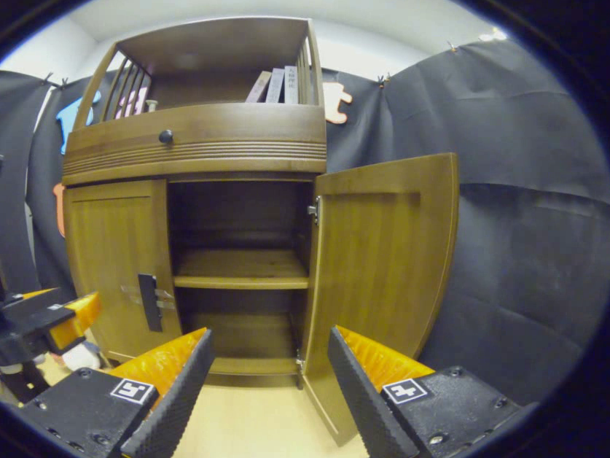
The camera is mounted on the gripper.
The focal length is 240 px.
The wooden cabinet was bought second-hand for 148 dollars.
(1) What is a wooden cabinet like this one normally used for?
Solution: Storing things
(2) quick check: the surface at (431, 238) or the small round knob seen at (165, 136) closer to cam?
Solution: The surface at (431, 238).
(3) At what distance from the camera does the surface at (112, 230) appear?
Solution: 13.3 inches.
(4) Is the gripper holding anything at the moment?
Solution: No, the gripper's open jaws are empty.
(5) Between the small round knob seen at (165, 136) and the surface at (173, 170), what's the distance?
Solution: 2.9 inches.
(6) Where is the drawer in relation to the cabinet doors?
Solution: Above the doors
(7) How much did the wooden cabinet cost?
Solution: The wooden cabinet cost 148 dollars.
